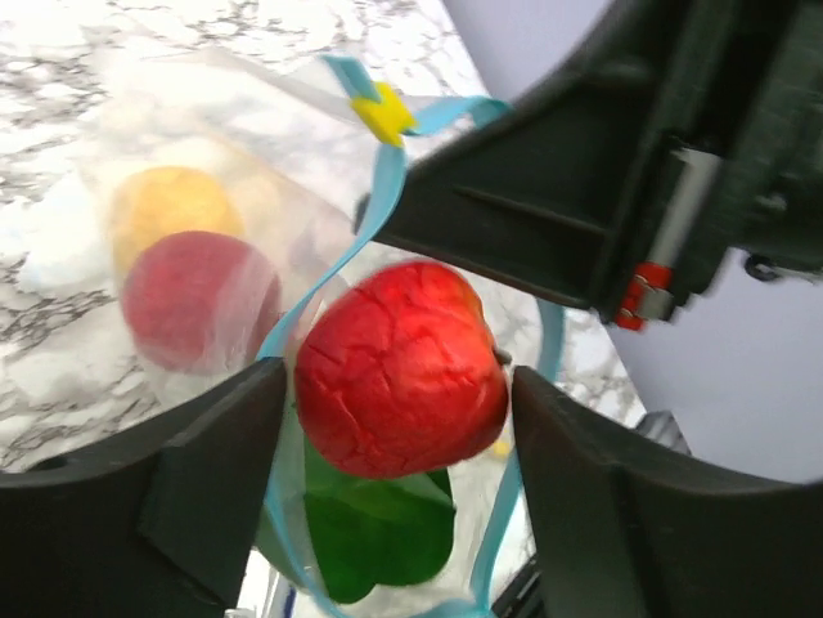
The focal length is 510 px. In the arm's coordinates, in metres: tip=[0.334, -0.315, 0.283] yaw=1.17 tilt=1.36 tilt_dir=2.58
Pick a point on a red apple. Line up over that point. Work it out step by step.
Red apple: at (401, 392)
Where the gripper would land: (393, 378)
Error right in the picture ≈ -0.009 m
Error up in the picture ≈ -0.009 m
Picture right, in the arm's axes = (cos(yaw), sin(yaw)) = (cos(1.17), sin(1.17)) = (0.390, 0.921)
Picture up, in the arm's axes = (-sin(yaw), cos(yaw)) = (-0.921, 0.390)
Move = error right × picture right + error up × picture up = -0.009 × (0.390, 0.921) + (-0.009) × (-0.921, 0.390) = (0.005, -0.012) m
Goal = tip + move = (0.334, -0.315) + (0.005, -0.012) = (0.339, -0.327) m
Distance to move = √(0.005² + (-0.012)²) = 0.013 m
Lined up to begin with (within 0.02 m)? 0.013 < 0.02, so yes
